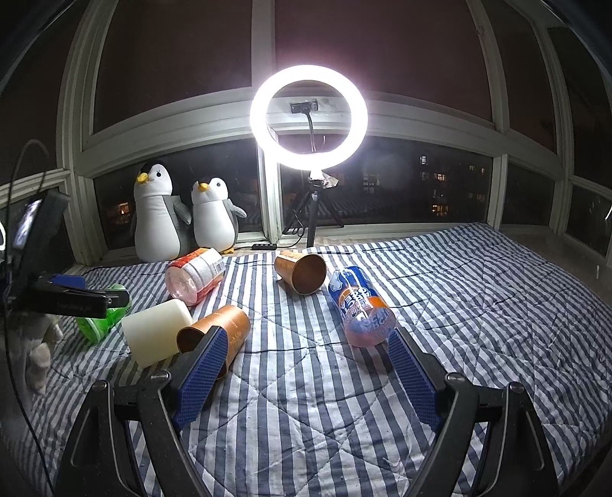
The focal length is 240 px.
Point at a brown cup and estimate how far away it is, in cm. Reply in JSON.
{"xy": [305, 271], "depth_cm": 41.9}
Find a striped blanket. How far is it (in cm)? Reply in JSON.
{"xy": [306, 414], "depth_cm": 20.8}
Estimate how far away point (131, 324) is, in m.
0.23
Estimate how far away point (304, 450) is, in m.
0.17
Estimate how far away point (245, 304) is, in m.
0.40
